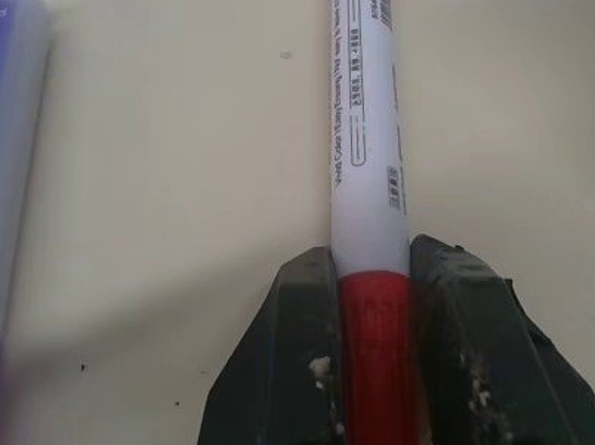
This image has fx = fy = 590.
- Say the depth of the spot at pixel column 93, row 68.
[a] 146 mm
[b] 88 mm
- [a]
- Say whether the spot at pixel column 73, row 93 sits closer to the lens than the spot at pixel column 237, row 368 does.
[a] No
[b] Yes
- [a]
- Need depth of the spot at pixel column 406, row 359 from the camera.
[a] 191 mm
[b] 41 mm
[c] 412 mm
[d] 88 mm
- [d]
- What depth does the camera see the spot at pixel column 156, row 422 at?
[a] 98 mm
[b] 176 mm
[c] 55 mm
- [a]
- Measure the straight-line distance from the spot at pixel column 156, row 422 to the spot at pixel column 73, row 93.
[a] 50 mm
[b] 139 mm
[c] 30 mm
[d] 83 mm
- [d]
